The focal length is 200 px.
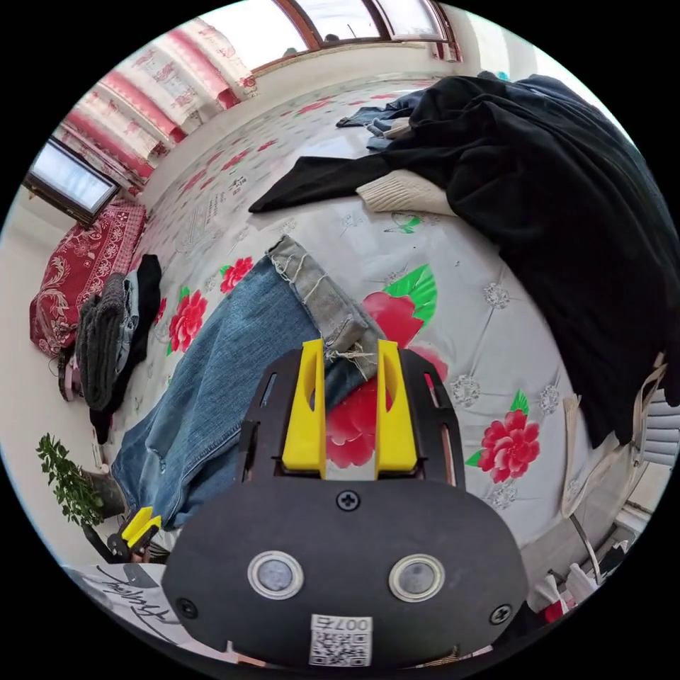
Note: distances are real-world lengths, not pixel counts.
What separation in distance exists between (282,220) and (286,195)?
7.7 centimetres

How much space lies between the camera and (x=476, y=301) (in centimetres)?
26.1

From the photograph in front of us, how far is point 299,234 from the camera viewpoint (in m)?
0.400

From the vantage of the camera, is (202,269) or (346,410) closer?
(346,410)

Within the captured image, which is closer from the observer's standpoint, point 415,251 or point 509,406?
point 509,406

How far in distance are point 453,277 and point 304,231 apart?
1.062ft

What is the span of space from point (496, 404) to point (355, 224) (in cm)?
40.6

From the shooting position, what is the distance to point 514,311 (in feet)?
0.779

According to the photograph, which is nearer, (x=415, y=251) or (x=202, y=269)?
(x=415, y=251)

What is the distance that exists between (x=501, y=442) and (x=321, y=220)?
0.532 metres

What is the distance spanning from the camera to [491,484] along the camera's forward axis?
0.199 meters

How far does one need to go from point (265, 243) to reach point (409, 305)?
0.373 metres

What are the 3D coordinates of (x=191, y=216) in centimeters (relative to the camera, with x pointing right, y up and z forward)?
(-74.5, 64.6, 69.7)

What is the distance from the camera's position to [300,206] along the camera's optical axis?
42.8 cm

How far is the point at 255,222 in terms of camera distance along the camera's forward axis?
473 millimetres

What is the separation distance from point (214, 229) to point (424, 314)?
739 millimetres

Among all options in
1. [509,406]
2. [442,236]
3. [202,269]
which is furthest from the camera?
[202,269]

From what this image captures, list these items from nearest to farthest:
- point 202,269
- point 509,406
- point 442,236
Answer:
point 509,406 < point 442,236 < point 202,269

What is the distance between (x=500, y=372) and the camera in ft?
0.759

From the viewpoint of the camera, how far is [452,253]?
287 mm

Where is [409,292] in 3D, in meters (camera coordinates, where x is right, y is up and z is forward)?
(0.110, 0.085, 0.298)

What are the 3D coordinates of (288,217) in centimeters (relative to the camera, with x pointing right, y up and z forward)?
(-13.1, 32.2, 43.0)

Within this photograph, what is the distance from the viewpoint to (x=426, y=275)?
294mm
